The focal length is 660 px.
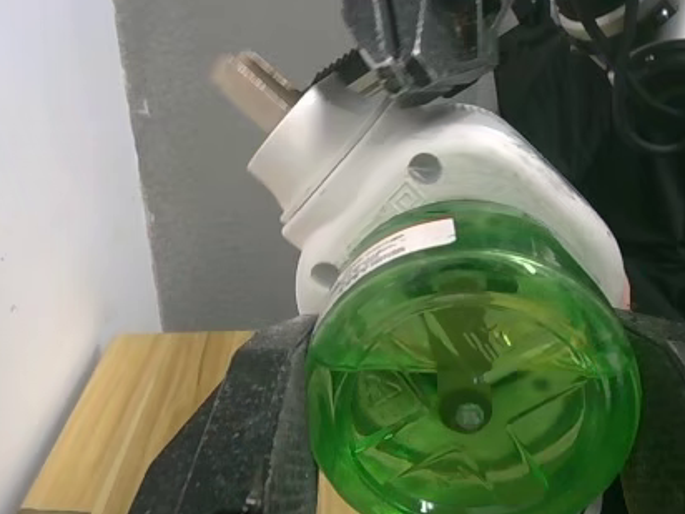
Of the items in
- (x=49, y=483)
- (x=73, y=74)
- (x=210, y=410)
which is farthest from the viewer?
(x=73, y=74)

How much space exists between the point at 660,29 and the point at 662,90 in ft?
0.097

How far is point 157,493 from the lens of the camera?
2.48 inches

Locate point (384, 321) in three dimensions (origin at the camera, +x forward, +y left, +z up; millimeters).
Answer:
(81, -5, -8)

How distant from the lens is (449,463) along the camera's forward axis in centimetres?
8.5

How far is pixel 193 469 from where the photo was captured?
0.212 ft

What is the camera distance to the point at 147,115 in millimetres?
714

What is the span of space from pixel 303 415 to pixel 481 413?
0.075 feet

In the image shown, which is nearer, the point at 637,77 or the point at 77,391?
the point at 637,77

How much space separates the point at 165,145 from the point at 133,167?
1.58 inches

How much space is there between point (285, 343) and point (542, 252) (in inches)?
1.42

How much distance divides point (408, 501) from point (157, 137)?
0.690 metres

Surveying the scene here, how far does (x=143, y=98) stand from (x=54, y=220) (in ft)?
0.761

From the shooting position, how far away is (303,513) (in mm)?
78

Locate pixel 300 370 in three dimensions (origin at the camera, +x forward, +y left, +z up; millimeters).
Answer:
(85, 6, -14)

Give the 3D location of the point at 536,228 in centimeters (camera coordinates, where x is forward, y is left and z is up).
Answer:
(9.0, -2.7, 0.4)

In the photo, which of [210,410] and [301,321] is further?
[301,321]

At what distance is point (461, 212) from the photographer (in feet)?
0.314

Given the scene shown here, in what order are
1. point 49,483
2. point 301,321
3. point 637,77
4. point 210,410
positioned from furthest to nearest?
point 49,483
point 637,77
point 301,321
point 210,410

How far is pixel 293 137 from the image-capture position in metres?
0.134

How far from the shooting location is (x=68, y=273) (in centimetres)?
53.8

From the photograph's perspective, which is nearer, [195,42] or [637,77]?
[637,77]

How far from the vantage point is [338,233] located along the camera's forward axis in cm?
12.6
